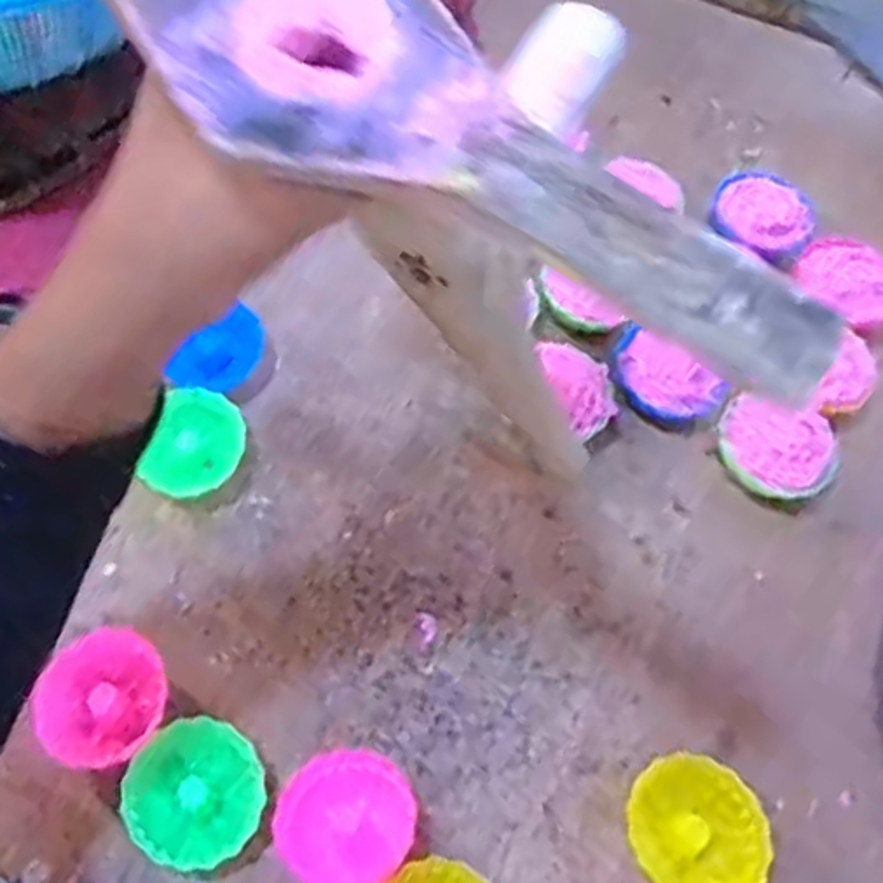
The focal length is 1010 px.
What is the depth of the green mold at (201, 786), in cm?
46.1
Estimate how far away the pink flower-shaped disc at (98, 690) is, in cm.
48.2
